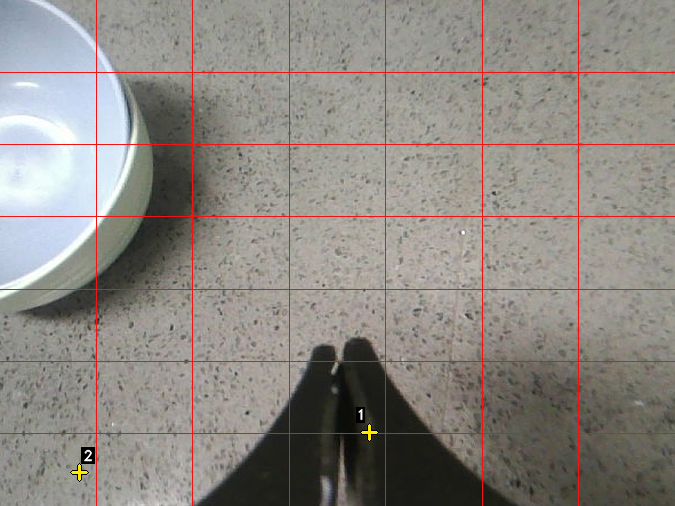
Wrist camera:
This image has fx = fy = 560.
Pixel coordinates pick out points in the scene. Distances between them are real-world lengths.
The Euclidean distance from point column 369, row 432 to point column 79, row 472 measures 21.1 centimeters.
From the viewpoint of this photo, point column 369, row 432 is 8.0 centimeters away.
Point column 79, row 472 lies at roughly 24.5 centimeters from the camera.
